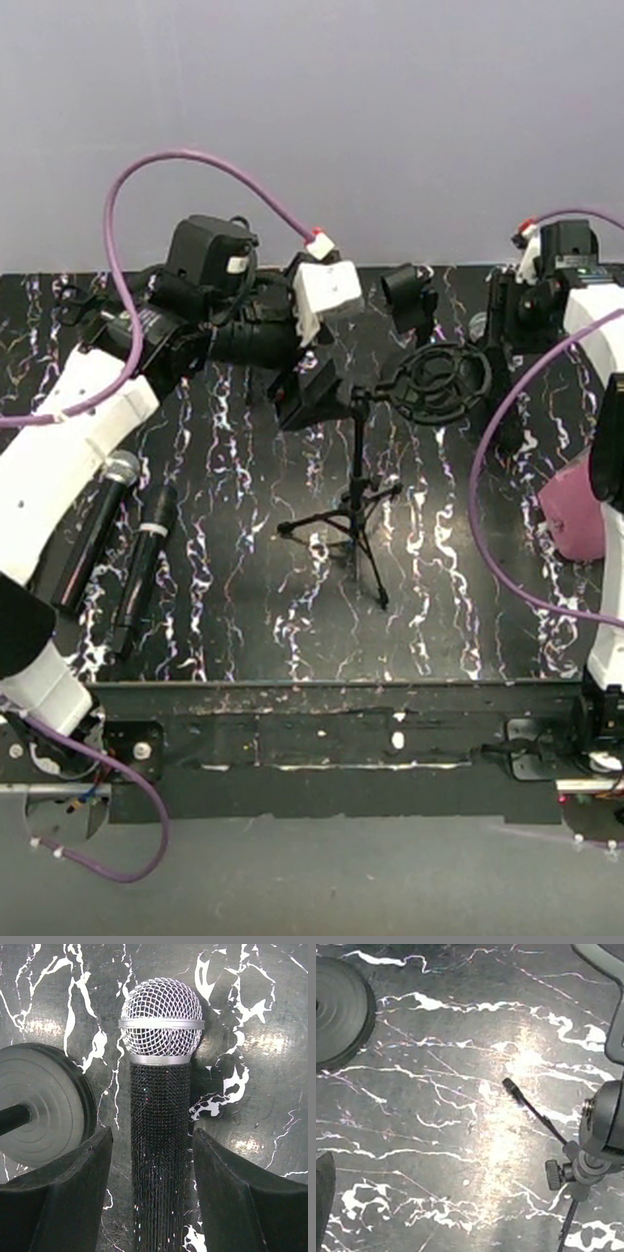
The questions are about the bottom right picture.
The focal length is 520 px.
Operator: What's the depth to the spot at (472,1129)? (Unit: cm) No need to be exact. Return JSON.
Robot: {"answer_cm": 45}
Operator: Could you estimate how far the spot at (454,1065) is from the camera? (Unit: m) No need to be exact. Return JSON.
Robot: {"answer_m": 0.47}
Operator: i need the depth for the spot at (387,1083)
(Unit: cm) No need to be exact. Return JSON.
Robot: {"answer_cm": 47}
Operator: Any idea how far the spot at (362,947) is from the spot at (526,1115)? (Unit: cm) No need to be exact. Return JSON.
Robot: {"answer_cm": 23}
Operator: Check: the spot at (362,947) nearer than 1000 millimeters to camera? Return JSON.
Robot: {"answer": true}
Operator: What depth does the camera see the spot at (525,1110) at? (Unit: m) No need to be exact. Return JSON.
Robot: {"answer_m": 0.45}
